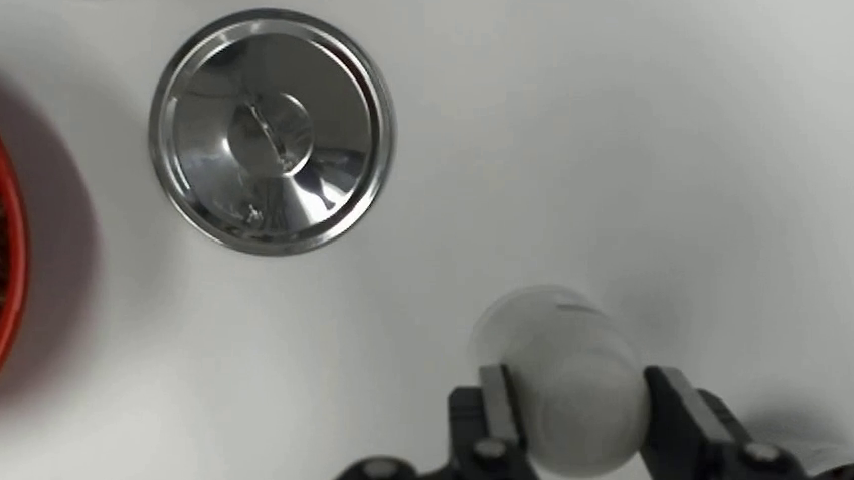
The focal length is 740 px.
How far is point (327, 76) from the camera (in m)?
0.300
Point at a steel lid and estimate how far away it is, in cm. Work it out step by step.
Pixel: (273, 125)
Opposite edges: (162, 77), (380, 186)
Span in pixels = sqrt((380 - 162)**2 + (186 - 77)**2) = 244 px
Physical span ~ 9.9 cm
Distance = focal length * physical span / span in pixels = 740 * 9.9 / 244 = 30.0 cm
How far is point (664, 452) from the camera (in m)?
0.156
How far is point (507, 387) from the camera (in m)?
0.157
